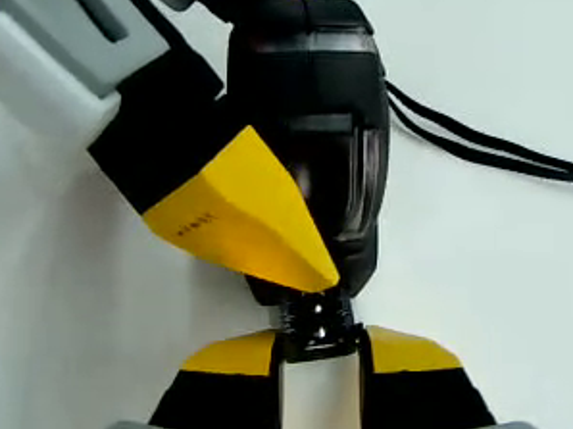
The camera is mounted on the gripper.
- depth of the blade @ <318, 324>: 122 mm
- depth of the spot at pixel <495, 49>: 233 mm
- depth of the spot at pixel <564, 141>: 183 mm
